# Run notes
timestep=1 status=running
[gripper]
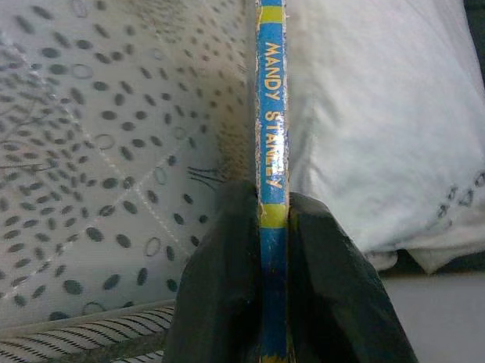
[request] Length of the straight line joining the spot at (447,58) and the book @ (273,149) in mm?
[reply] ~235 mm
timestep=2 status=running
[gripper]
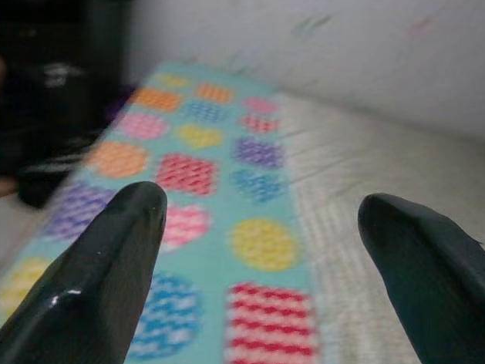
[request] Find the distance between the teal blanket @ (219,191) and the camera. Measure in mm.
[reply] ~695 mm
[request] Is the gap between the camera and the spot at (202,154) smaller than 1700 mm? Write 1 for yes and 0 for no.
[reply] 1
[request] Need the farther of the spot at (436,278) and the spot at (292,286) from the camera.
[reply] the spot at (292,286)
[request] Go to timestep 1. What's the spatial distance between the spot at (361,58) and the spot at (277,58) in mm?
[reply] ~176 mm
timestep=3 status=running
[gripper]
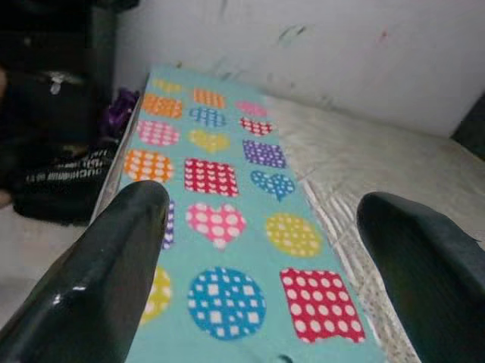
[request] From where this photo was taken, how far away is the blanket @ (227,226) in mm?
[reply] ~641 mm
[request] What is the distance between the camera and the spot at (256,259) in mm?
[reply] ~591 mm
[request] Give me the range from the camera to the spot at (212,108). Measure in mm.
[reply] ~1088 mm
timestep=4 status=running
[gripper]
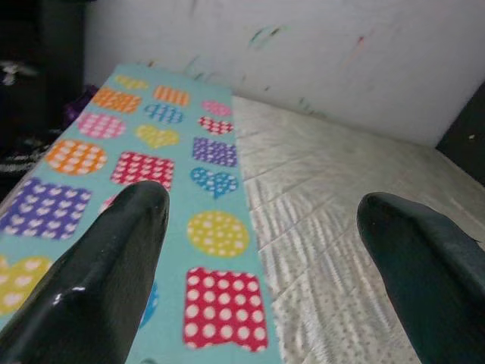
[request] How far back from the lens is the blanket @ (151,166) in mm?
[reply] ~759 mm
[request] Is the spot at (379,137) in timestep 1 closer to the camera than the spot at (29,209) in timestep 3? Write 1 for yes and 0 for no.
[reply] 1
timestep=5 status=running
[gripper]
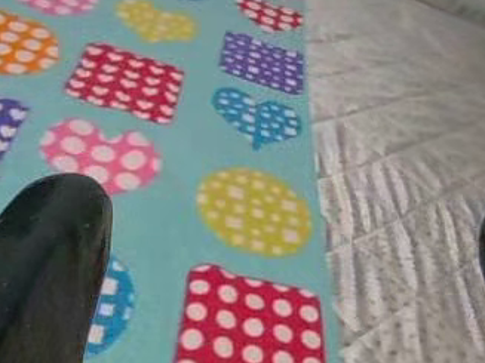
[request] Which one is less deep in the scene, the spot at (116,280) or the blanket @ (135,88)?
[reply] the spot at (116,280)
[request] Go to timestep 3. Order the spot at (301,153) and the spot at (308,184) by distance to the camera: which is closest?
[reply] the spot at (308,184)
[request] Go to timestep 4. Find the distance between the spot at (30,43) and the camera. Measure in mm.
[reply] ~903 mm
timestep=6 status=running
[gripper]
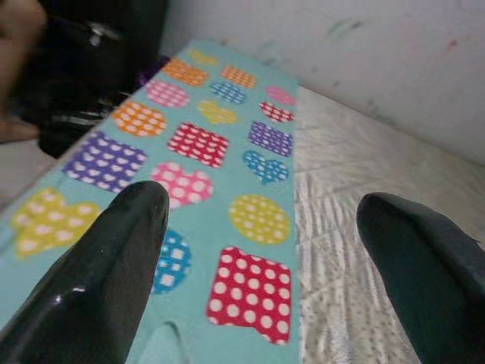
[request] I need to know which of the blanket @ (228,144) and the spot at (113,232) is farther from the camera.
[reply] the blanket @ (228,144)
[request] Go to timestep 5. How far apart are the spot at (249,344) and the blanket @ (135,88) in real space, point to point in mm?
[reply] ~373 mm
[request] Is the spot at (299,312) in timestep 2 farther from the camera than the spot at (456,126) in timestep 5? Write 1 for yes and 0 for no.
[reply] 0
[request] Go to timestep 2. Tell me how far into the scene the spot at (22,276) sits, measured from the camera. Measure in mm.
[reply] ~435 mm
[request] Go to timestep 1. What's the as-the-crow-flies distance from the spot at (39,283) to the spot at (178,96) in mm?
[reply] ~124 mm
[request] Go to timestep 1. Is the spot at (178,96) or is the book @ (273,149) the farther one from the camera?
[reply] the spot at (178,96)
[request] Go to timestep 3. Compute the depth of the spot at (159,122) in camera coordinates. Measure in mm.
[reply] ~897 mm
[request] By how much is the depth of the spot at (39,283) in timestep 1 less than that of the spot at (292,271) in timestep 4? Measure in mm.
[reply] 505 mm
